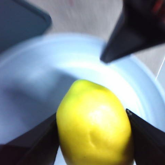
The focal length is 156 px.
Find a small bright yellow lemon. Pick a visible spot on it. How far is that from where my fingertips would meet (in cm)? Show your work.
Where the fingertips would meet: pixel (94, 114), depth: about 13.3 cm
Small bright yellow lemon: pixel (95, 124), depth: about 9.1 cm
Forward = object depth - fingertip depth = 9.1 - 13.3 = -4.2 cm
Right of the fingertips: about 0.0 cm
Down from the fingertips: about -0.3 cm
Straight-line distance = sqrt(forward^2 + right^2 + down^2) = sqrt((-4.2)^2 + 0.0^2 + (-0.3)^2) = 4.2 cm
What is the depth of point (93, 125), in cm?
9.0
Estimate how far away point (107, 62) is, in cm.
17.6
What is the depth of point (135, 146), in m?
0.106
